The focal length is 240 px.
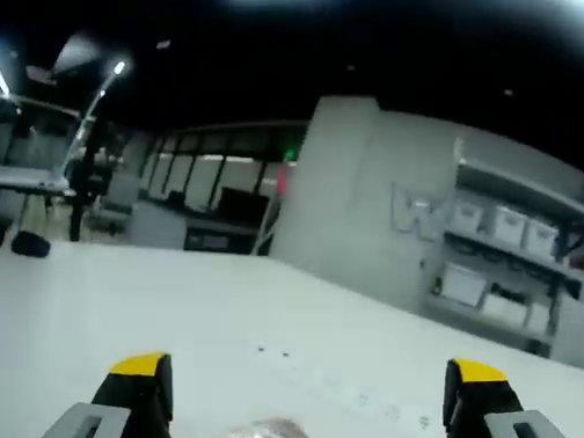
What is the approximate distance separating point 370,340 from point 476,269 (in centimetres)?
245.2

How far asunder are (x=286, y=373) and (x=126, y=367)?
9.12 inches

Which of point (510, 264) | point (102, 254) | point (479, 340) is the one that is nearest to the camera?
point (102, 254)

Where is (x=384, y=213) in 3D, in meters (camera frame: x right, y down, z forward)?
(1.031, -0.073, 2.623)

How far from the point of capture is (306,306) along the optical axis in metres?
0.539

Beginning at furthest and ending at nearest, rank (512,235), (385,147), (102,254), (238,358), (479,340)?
(385,147) → (512,235) → (479,340) → (102,254) → (238,358)

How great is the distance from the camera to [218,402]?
6.75 inches

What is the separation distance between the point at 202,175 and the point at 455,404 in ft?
14.592

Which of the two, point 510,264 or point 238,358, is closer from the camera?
point 238,358

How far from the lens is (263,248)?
2883mm

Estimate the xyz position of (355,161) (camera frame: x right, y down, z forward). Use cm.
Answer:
(71.3, -66.8, 269.6)

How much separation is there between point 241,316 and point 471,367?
14.59 inches

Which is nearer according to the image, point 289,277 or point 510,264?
point 289,277

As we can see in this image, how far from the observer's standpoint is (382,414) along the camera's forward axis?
0.196 m

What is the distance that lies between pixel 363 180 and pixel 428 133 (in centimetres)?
102.6

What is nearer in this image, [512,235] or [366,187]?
[512,235]

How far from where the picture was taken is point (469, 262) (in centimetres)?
209.0

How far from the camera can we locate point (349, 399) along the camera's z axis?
0.725ft

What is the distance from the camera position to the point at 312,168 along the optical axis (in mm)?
2894

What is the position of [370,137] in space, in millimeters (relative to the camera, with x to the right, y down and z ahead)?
(929, -1008, 2753)

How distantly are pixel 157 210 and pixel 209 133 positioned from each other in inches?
100.19

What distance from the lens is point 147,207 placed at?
2.235 metres

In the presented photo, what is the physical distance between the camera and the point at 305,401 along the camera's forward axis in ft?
0.673
